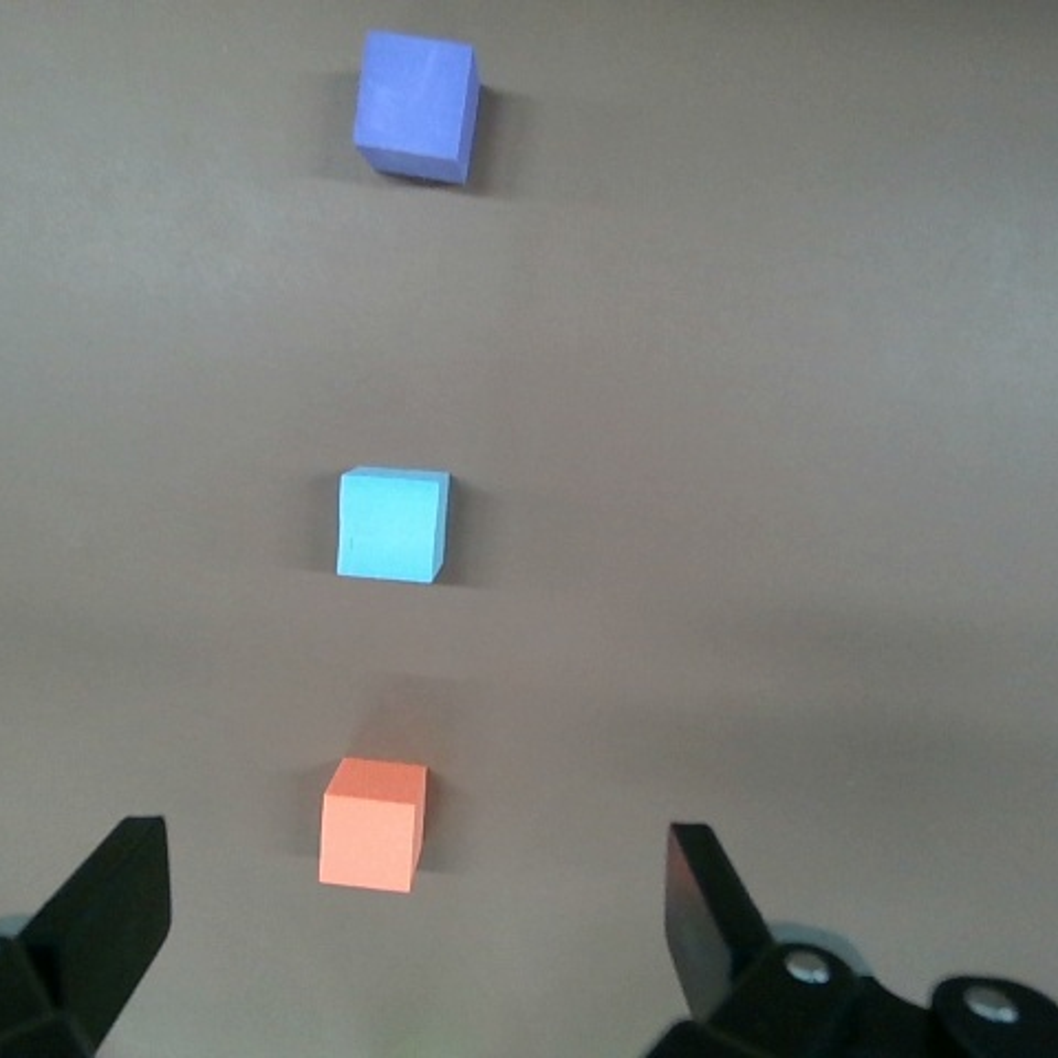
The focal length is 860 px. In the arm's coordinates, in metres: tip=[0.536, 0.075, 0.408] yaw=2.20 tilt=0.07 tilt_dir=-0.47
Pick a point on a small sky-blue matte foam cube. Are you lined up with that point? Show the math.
Small sky-blue matte foam cube: at (391, 508)
Spot straight below the gripper: (500, 529)
Offset right in the image ~ -0.063 m
Offset up in the image ~ 0.022 m
Image right, in the arm's axes = (cos(yaw), sin(yaw)) = (cos(2.20), sin(2.20)) = (-0.589, 0.808)
Image up, in the arm's axes = (-sin(yaw), cos(yaw)) = (-0.808, -0.589)
Move = offset right * image right + offset up * image up = -0.063 * (-0.589, 0.808) + 0.022 * (-0.808, -0.589) = (0.019, -0.064) m
New position = tip + move = (0.536, 0.075) + (0.019, -0.064) = (0.555, 0.011) m
Length of the move = sqrt(0.019**2 + (-0.064)**2) = 0.067 m
Lined up (within 0.02 m)? 0.067 >= 0.02, so no
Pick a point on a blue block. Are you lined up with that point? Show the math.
Blue block: at (419, 87)
Spot straight below the gripper: (500, 529)
Offset right in the image ~ -0.039 m
Offset up in the image ~ 0.255 m
Image right, in the arm's axes = (cos(yaw), sin(yaw)) = (cos(2.20), sin(2.20)) = (-0.589, 0.808)
Image up, in the arm's axes = (-sin(yaw), cos(yaw)) = (-0.808, -0.589)
Move = offset right * image right + offset up * image up = -0.039 * (-0.589, 0.808) + 0.255 * (-0.808, -0.589) = (-0.183, -0.182) m
New position = tip + move = (0.536, 0.075) + (-0.183, -0.182) = (0.353, -0.107) m
Length of the move = sqrt((-0.183)**2 + (-0.182)**2) = 0.258 m
Lined up (within 0.02 m)? 0.258 >= 0.02, so no
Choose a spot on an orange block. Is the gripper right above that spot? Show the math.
Orange block: at (375, 799)
Spot straight below the gripper: (500, 529)
Offset right in the image ~ -0.080 m
Offset up in the image ~ -0.169 m
Image right, in the arm's axes = (cos(yaw), sin(yaw)) = (cos(2.20), sin(2.20)) = (-0.589, 0.808)
Image up, in the arm's axes = (-sin(yaw), cos(yaw)) = (-0.808, -0.589)
Move = offset right * image right + offset up * image up = -0.080 * (-0.589, 0.808) + (-0.169) * (-0.808, -0.589) = (0.184, 0.035) m
New position = tip + move = (0.536, 0.075) + (0.184, 0.035) = (0.720, 0.110) m
Length of the move = sqrt(0.184**2 + 0.035**2) = 0.187 m
Lined up (within 0.02 m)? 0.187 >= 0.02, so no
